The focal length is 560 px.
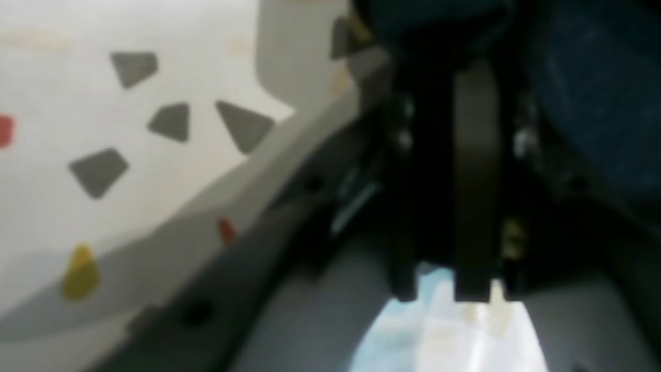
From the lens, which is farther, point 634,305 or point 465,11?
point 465,11

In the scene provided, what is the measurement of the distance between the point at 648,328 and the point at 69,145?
0.305ft

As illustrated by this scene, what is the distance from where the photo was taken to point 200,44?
107mm

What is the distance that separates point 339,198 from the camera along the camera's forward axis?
0.085 metres

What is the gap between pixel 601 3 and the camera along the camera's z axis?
0.122 metres

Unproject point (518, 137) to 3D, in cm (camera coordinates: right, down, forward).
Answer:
(3.2, -0.8, 9.1)

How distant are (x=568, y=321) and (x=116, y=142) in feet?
0.263

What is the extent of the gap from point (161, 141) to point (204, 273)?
3.9 cm

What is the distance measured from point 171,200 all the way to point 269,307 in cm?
4.5

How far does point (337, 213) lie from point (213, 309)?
0.070 feet

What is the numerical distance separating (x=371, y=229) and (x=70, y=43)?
60mm

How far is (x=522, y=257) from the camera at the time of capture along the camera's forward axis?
0.094 meters

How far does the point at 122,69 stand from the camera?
0.346 ft

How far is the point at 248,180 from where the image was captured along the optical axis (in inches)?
4.34

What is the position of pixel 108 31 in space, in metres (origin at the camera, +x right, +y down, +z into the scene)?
(-0.037, -0.027, 0.105)

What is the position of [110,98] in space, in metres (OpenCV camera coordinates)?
(-0.037, -0.015, 0.105)

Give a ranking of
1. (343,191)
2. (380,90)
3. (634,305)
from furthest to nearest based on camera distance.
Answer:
(380,90) → (343,191) → (634,305)

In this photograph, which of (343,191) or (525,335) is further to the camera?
(525,335)

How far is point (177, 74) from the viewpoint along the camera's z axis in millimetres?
107

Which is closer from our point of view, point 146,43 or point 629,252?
point 629,252

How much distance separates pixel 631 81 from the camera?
0.405ft

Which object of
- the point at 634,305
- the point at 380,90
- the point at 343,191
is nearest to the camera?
the point at 634,305

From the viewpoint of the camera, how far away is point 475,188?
0.303 feet
